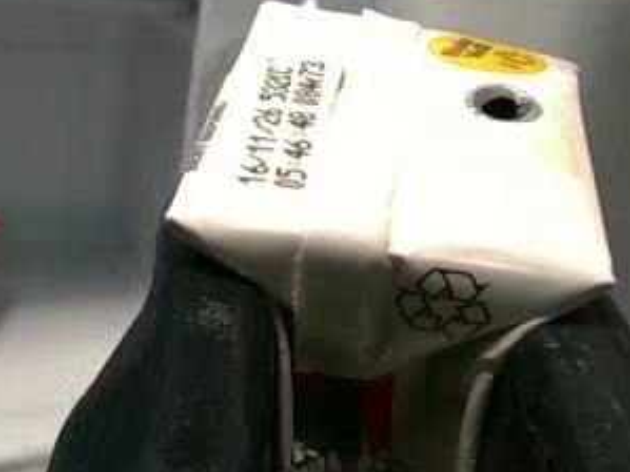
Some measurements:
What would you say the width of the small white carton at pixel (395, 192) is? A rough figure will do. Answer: about 0.04m
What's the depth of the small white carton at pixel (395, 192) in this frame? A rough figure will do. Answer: about 0.07m
